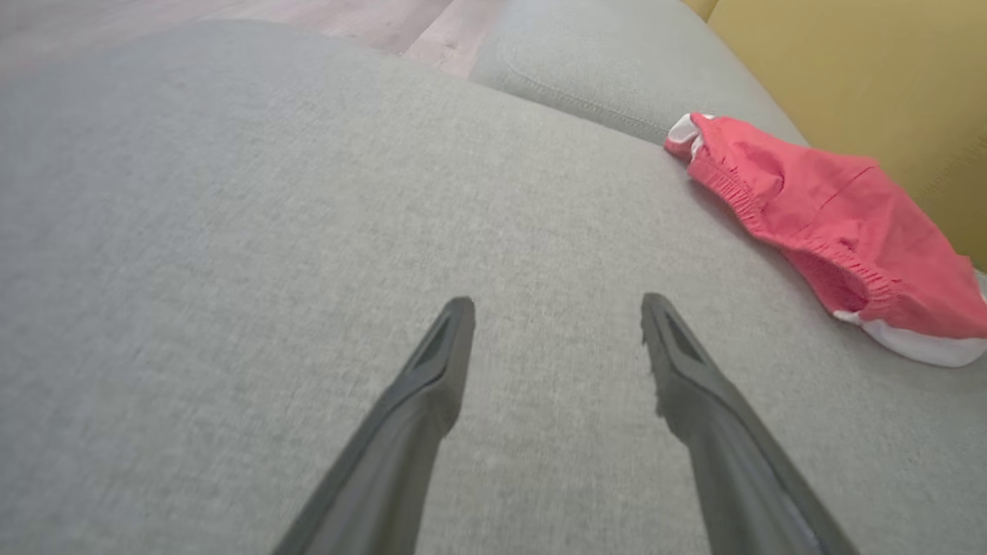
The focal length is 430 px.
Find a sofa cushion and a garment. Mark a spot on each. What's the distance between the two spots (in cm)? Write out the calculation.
Sofa cushion: at (599, 48), depth ≈ 59.4 cm
Garment: at (815, 199), depth ≈ 30.6 cm
Gap across the image ≈ 29.3 cm
Depth gap = 59.4 − 30.6 = 28.8 cm
Total distance = √(gap across the image² + depth gap²) = √(29.3² + 28.8²) = 41.1 cm
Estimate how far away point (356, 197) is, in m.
0.210
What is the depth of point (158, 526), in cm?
10.9
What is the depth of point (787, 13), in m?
0.945
